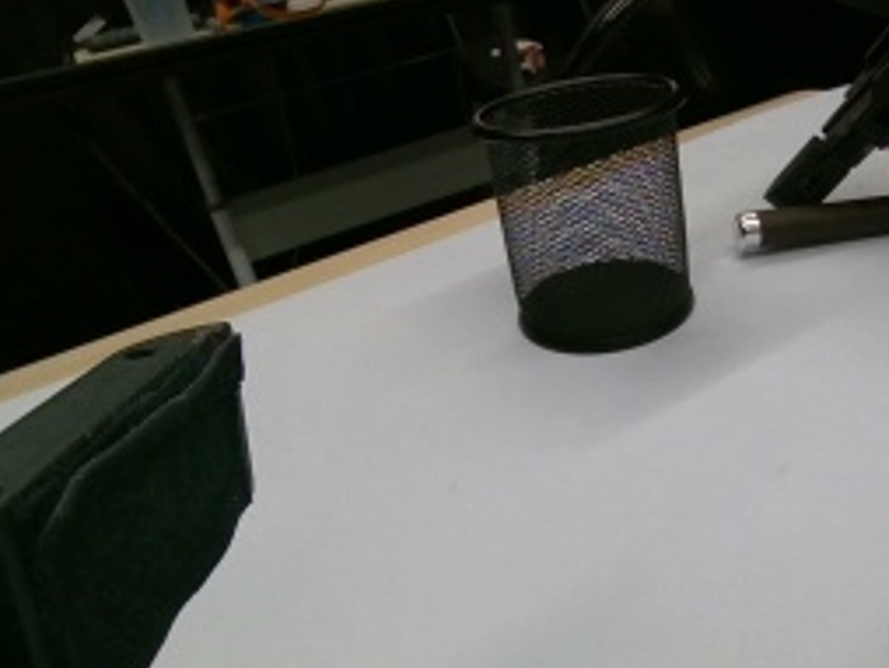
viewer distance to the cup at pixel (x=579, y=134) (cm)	28.0
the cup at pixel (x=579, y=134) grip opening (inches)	2.9
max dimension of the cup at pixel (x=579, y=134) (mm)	119
